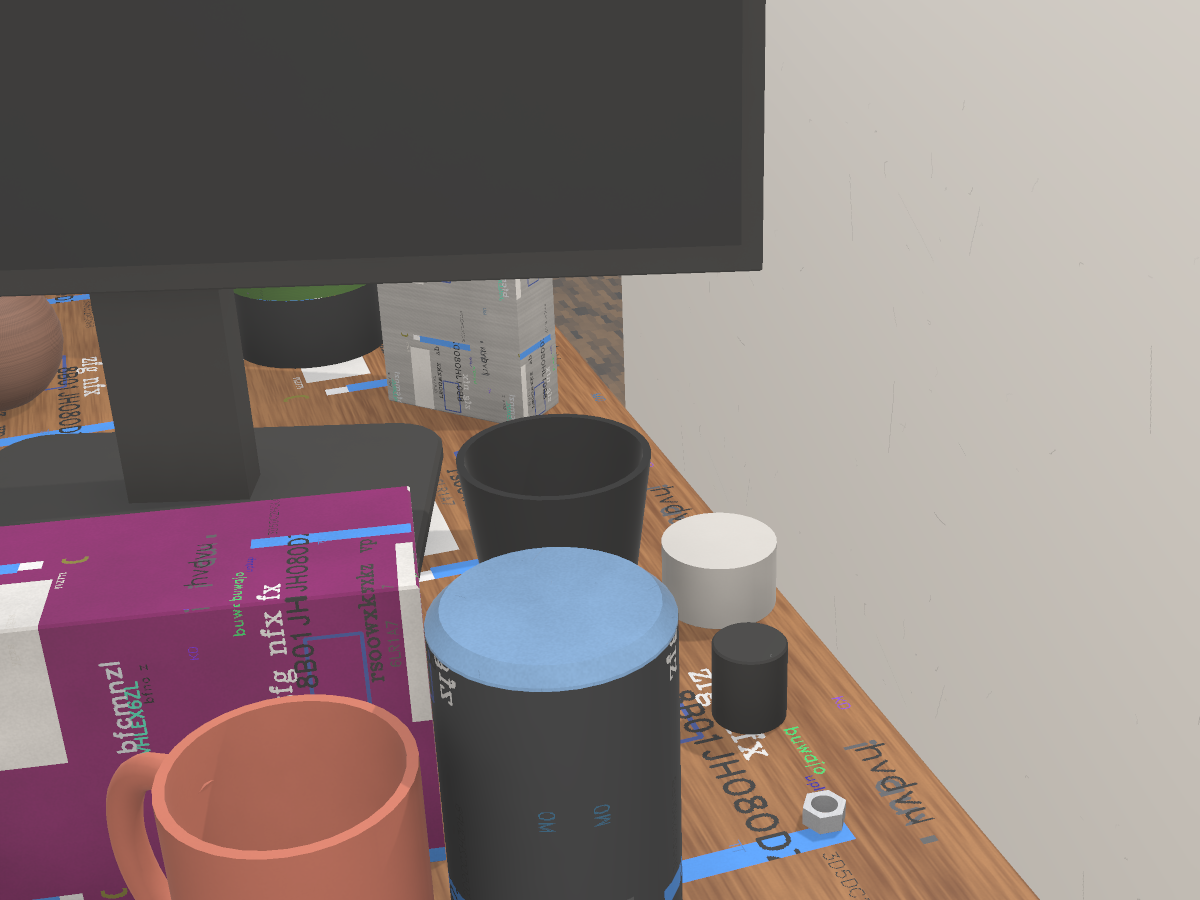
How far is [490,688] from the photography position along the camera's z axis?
379 millimetres

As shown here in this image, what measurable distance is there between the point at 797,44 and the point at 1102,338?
34.8 centimetres

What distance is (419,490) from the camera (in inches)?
27.86

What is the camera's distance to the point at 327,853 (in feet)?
1.18

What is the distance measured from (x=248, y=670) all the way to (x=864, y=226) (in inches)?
22.90

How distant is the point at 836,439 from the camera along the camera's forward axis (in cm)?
102.6

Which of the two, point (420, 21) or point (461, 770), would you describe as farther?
point (420, 21)

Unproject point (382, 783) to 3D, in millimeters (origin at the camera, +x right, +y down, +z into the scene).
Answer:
(-58, 89, 416)

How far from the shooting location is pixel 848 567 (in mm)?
1042

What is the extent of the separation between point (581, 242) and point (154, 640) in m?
0.27

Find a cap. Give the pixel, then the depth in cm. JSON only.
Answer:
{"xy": [720, 569], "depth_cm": 60.1}

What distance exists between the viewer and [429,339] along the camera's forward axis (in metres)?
0.79

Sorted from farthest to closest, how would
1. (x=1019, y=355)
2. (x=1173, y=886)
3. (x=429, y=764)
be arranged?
(x=1019, y=355) > (x=1173, y=886) > (x=429, y=764)

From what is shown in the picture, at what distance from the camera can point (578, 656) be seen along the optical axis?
380 mm

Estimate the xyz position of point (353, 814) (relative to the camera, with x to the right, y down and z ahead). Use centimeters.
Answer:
(-6.8, 10.0, 42.7)

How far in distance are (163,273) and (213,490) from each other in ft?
0.35

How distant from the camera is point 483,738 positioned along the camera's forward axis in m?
0.39

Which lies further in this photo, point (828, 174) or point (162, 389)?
point (828, 174)
